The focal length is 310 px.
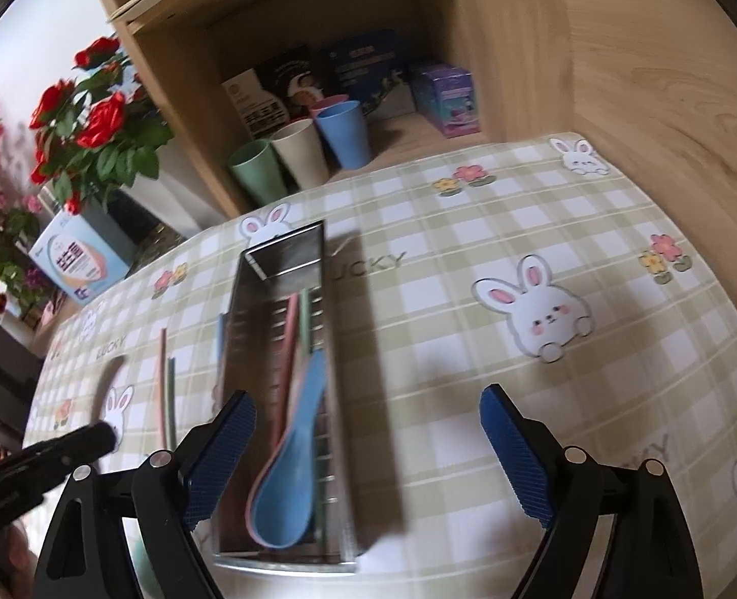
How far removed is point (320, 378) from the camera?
20.8cm

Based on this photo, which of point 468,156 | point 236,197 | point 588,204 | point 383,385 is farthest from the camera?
point 236,197

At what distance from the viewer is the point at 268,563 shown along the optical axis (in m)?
0.120

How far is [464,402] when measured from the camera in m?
0.191

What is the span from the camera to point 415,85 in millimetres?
504

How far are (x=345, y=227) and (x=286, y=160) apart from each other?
184 mm

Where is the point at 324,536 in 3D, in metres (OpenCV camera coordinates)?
(-0.028, 0.150, 0.157)

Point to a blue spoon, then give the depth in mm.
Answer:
[294, 452], 180 mm

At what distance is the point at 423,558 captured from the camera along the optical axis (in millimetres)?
134

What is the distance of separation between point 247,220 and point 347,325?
0.248m

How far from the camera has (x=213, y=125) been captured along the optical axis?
0.382 m

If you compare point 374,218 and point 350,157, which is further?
point 350,157

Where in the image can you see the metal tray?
(289, 559)

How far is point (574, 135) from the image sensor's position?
347 mm

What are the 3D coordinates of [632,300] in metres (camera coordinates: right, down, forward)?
(0.218, -0.002, 0.191)

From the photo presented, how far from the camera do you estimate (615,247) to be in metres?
0.225

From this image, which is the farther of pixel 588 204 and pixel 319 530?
pixel 588 204

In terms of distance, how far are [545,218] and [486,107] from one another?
24.8 cm

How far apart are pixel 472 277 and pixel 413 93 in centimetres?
50.3
